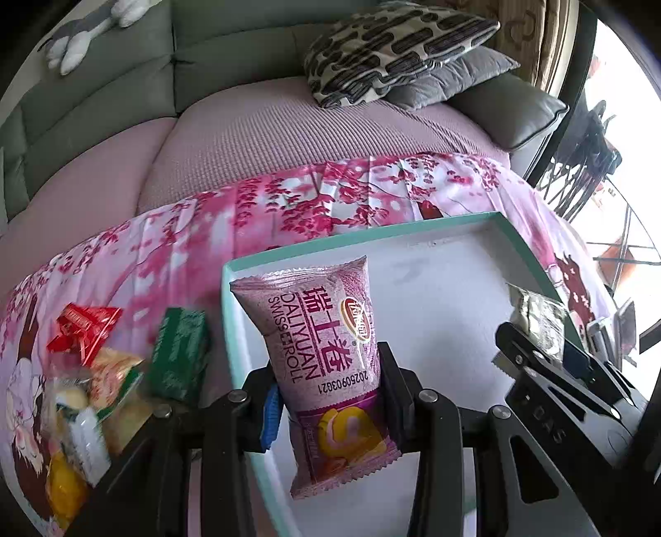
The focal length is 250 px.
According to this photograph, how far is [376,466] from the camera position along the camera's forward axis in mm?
81

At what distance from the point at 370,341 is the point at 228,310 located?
11.9 cm

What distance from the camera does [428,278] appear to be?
218 millimetres

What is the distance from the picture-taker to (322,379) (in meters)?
0.084

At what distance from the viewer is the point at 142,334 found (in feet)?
0.595

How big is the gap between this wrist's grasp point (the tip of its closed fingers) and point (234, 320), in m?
0.088

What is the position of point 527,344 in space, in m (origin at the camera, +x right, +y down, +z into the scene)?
(0.118, 0.036, 0.115)

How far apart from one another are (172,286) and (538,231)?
1.478 feet

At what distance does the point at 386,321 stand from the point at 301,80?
67.0 centimetres

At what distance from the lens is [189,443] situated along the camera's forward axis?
0.062m

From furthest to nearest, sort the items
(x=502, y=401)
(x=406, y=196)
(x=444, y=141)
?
1. (x=444, y=141)
2. (x=406, y=196)
3. (x=502, y=401)

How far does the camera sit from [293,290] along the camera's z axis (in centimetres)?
9.4

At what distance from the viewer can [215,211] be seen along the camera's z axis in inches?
10.00

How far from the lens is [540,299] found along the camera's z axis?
0.438ft

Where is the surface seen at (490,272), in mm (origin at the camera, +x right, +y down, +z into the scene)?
(166, -12, 224)

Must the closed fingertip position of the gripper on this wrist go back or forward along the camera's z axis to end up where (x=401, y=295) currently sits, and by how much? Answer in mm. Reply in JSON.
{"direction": "forward", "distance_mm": 78}

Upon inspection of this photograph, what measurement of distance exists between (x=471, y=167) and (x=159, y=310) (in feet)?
1.487

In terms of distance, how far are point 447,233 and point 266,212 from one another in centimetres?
18.9

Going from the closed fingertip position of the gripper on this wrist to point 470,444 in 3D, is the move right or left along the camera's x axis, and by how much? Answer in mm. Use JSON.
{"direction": "right", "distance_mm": 47}

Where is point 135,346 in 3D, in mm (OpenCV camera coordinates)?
(-176, 56, 175)

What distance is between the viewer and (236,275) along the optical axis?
7.70 inches

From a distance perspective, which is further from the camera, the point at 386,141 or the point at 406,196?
the point at 386,141

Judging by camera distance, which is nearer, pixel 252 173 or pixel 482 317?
pixel 482 317

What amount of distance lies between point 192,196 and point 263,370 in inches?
11.22

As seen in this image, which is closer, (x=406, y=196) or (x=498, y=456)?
(x=498, y=456)

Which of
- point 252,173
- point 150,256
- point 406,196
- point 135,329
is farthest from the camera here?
point 252,173

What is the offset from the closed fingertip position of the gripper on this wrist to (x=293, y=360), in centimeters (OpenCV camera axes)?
(-1.2, -0.8, -4.4)
